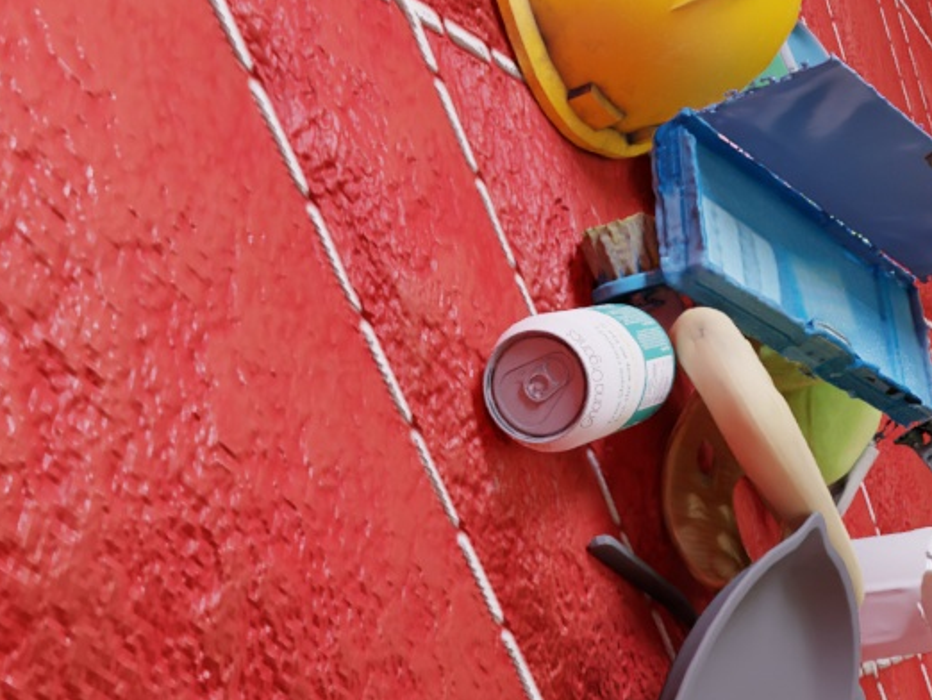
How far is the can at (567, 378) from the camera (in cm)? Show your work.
Opposite edges: (482, 376), (675, 376)
Physical size ~ 8.0 cm
Apparent size = 675 - 482 = 193 px
Focal length ~ 1640 px
Distance from the camera = focal length * physical size / apparent size = 1640 * 8.0 / 193 = 68.0 cm
